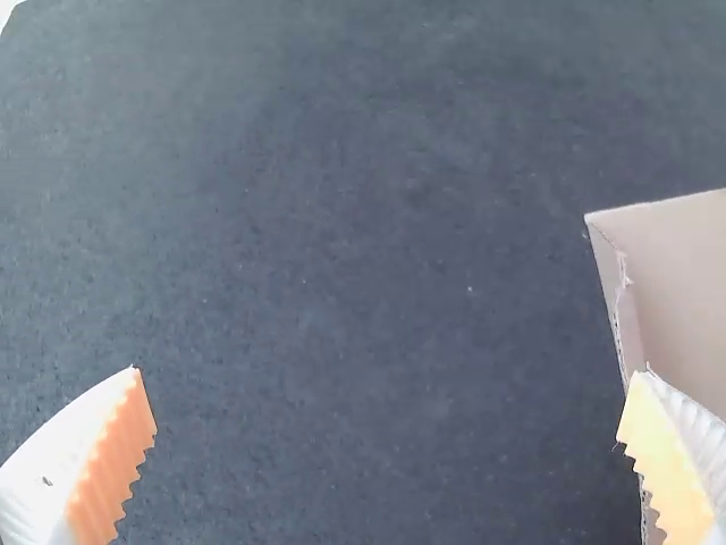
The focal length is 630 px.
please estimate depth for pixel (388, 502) 11.4 inches
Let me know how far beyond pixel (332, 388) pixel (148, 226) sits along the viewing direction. 2.0 inches
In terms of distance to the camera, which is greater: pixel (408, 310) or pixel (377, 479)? pixel (408, 310)
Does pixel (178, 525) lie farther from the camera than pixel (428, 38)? no
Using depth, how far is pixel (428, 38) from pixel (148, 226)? 10.1 inches
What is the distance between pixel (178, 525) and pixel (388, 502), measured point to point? 4.3 inches
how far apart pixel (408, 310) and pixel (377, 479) 3.7 inches
